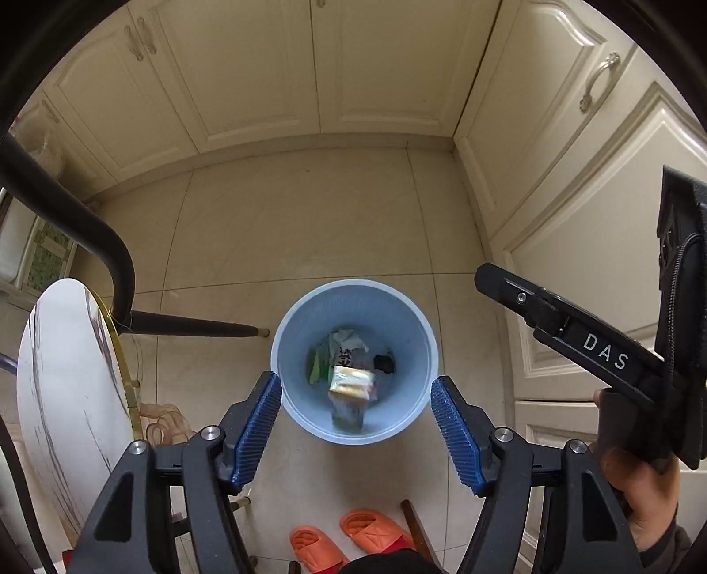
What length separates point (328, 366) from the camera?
1.998 ft

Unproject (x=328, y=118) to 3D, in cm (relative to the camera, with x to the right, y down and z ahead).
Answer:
(-7.7, -57.0, 68.9)

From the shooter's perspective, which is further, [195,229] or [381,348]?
[195,229]

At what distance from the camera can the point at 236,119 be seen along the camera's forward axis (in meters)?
0.639

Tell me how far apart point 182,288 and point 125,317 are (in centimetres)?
53.4

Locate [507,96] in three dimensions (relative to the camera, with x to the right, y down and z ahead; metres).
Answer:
(0.346, -0.483, 0.422)

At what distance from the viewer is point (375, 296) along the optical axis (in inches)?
18.36

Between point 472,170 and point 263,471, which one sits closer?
point 263,471

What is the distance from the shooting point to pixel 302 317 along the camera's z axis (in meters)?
0.460

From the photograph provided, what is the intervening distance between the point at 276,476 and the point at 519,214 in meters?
0.828

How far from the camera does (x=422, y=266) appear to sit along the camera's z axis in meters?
0.728

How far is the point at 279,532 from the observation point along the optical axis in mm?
538

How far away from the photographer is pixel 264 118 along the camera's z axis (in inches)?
25.82

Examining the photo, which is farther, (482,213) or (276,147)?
(276,147)

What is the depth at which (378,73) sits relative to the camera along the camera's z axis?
53.4 cm

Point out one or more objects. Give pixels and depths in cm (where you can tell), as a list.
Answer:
- pale blue round bin (354,309): 54.4 cm
- white marbled table (66,398)

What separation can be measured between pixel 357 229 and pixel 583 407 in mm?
687

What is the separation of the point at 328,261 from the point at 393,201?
0.897 ft
